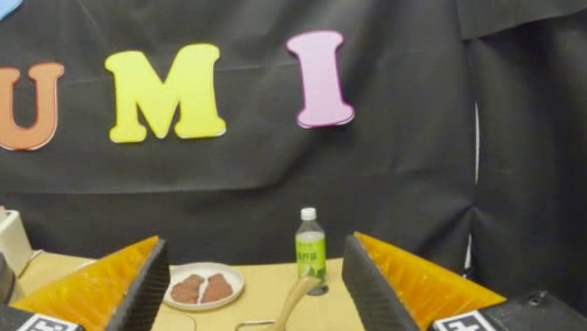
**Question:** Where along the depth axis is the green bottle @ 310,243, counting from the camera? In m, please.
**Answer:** 0.757 metres

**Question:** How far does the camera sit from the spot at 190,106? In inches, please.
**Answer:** 39.5 inches

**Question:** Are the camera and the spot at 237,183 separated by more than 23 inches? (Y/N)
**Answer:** Y

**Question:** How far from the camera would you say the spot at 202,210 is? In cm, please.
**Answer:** 106.9 centimetres

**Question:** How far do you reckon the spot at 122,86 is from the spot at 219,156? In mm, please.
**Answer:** 386 millimetres

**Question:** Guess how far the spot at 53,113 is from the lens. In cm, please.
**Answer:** 91.8 centimetres

